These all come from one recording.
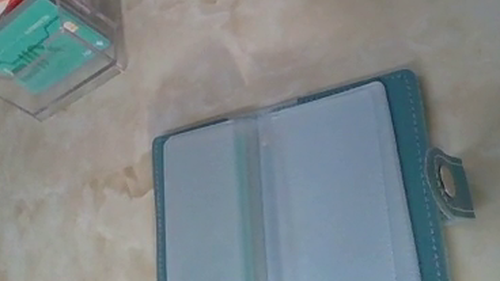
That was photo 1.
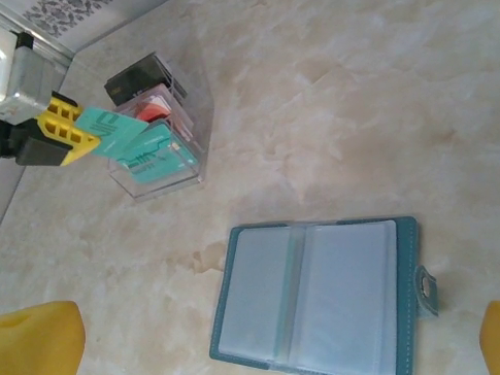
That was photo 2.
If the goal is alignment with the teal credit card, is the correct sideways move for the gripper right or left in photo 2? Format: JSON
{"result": "left"}
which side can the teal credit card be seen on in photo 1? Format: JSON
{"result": "left"}
